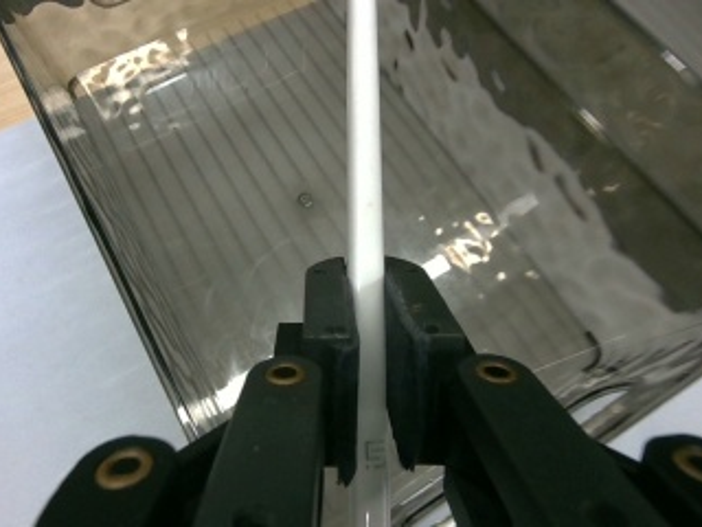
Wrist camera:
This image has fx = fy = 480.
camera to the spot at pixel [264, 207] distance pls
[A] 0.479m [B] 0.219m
B
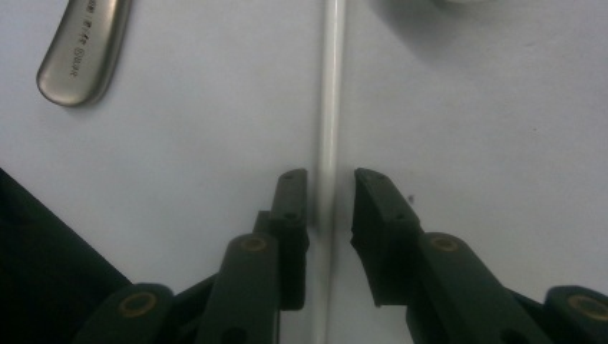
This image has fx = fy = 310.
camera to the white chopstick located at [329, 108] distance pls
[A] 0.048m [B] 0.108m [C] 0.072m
B
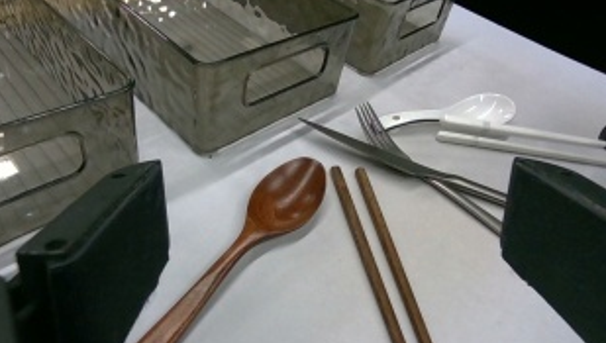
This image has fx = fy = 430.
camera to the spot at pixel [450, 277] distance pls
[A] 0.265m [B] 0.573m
A
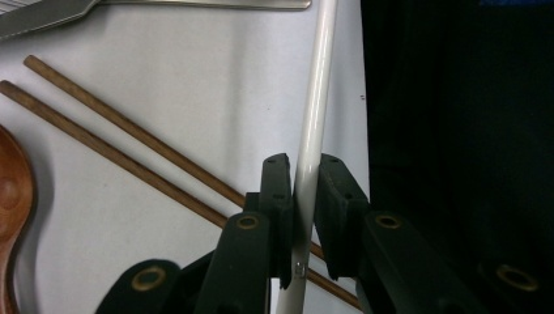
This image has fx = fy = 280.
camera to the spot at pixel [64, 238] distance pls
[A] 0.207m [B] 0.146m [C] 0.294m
B
